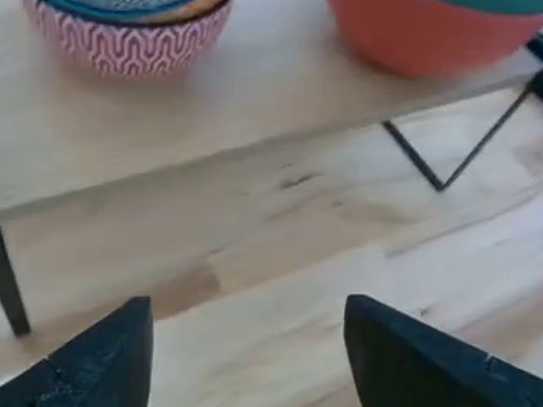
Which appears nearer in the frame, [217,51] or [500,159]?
[217,51]

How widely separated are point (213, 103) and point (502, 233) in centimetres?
33.7

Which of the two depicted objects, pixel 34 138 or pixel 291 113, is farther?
pixel 291 113

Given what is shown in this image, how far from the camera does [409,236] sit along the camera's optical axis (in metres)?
0.468

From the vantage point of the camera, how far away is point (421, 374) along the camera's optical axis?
7.8cm

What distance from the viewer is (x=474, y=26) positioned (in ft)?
0.986

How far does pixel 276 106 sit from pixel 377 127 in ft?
0.869

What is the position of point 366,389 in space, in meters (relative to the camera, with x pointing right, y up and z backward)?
(0.018, -0.036, -0.096)

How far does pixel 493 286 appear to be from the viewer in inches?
17.99

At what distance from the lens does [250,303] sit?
0.392 metres

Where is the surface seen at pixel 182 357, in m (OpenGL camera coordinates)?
(-0.065, -0.113, -0.354)

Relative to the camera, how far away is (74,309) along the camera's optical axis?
1.156ft

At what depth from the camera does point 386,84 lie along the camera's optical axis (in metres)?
0.337

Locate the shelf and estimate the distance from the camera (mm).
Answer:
(170,113), 275 mm

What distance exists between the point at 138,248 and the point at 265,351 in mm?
130

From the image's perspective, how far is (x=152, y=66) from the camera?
26.0 cm

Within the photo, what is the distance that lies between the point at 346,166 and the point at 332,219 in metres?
0.068

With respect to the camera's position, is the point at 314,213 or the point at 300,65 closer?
the point at 300,65
